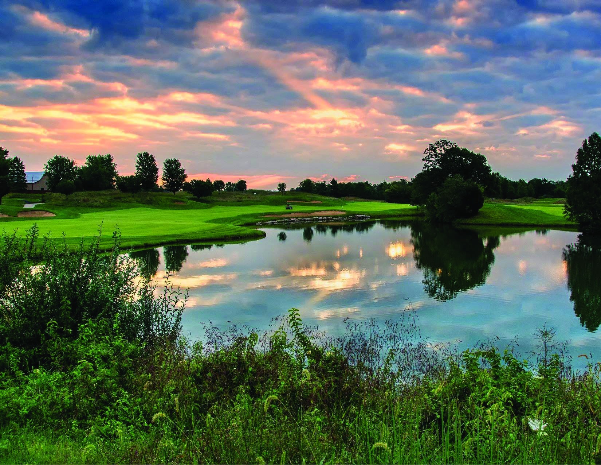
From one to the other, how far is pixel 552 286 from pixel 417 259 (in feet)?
32.9

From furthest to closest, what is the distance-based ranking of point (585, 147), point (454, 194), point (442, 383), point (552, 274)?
point (454, 194) → point (585, 147) → point (552, 274) → point (442, 383)

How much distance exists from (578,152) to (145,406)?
60798 mm

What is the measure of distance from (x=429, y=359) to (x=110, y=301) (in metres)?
8.44

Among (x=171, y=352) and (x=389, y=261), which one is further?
(x=389, y=261)

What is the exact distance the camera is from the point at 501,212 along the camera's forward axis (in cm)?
6969

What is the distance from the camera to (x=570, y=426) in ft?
15.7

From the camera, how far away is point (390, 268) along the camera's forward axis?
26.7 meters

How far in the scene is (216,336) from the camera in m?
12.8

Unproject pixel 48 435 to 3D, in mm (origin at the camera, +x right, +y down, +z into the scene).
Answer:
(-3779, 3040, 6305)

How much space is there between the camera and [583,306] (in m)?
17.7

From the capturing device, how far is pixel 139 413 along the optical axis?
727cm

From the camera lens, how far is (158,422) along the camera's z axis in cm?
574

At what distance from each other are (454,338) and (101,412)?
33.8ft

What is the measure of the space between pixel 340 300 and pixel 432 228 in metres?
44.7

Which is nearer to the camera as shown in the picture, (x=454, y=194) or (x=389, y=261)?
(x=389, y=261)

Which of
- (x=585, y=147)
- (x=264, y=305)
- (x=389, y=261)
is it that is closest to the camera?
(x=264, y=305)

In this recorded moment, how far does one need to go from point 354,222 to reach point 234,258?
42622 millimetres

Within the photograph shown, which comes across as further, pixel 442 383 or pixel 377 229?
pixel 377 229

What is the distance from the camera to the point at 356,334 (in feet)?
44.1

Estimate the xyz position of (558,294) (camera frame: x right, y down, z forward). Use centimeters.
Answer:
(1221, 294, 1989)

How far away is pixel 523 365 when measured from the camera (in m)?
9.08

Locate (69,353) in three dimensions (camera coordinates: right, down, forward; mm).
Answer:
(-5101, 2669, 9289)
